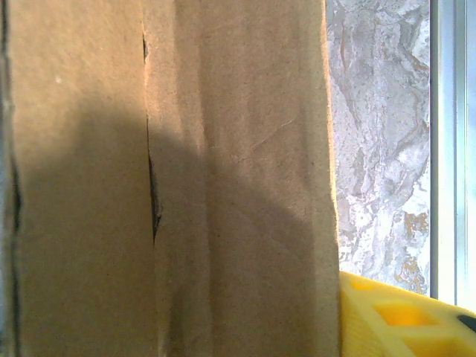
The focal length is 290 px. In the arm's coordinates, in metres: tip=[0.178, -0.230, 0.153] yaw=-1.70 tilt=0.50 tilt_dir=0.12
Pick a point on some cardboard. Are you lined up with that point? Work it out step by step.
Cardboard: pixel (236, 278)
Where the gripper would land: (245, 288)
Offset right in the image ≈ 0.001 m
Offset up in the image ≈ 0.009 m
Image right, in the arm's axes = (cos(yaw), sin(yaw)) = (cos(-1.70), sin(-1.70)) = (-0.129, -0.992)
Image up, in the arm's axes = (-sin(yaw), cos(yaw)) = (0.992, -0.129)
Move = offset right × image right + offset up × image up = 0.001 × (-0.129, -0.992) + 0.009 × (0.992, -0.129) = (0.009, -0.002) m
Target = tip + move = (0.178, -0.230) + (0.009, -0.002) = (0.187, -0.232) m
Length of the move = √(0.009² + (-0.002)²) = 0.009 m
Lined up (within 0.02 m)? 0.009 < 0.02, so yes
